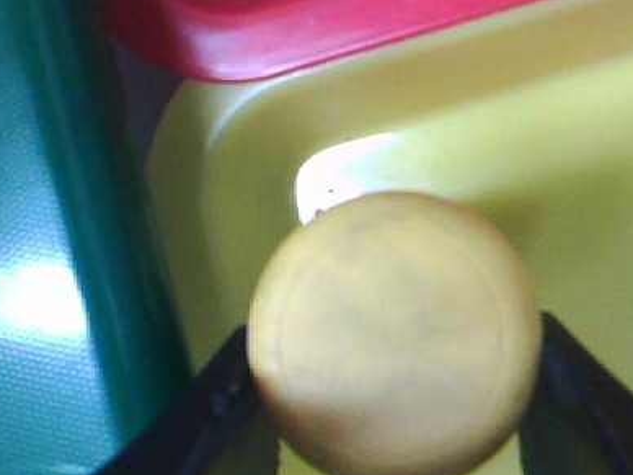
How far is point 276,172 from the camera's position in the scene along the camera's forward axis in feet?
0.612

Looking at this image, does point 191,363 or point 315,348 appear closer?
point 315,348

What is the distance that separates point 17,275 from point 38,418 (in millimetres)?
23

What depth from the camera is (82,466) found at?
0.435 feet

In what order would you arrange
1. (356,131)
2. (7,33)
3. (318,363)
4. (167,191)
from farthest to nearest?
(356,131) → (167,191) → (7,33) → (318,363)

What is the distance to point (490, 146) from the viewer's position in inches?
7.42

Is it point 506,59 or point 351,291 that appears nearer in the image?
point 351,291

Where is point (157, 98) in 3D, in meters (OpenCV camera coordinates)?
(-0.033, -0.029, 0.169)

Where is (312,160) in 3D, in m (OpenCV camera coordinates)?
(-0.001, -0.019, 0.195)

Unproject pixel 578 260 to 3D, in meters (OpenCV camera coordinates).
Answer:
(0.061, 0.005, 0.185)

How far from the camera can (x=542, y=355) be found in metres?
0.102

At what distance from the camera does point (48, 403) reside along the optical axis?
134 millimetres

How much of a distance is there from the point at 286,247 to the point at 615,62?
110 mm

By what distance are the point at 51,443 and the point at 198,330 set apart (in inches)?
1.50

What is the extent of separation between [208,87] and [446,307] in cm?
8.6

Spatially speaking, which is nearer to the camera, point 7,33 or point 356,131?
point 7,33

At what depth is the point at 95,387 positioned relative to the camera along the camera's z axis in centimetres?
13.3

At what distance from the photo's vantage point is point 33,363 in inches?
5.27

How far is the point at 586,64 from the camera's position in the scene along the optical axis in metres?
0.180

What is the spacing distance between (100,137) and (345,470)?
69mm

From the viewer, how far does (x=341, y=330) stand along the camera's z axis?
0.342 feet

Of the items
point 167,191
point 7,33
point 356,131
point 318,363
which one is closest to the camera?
point 318,363
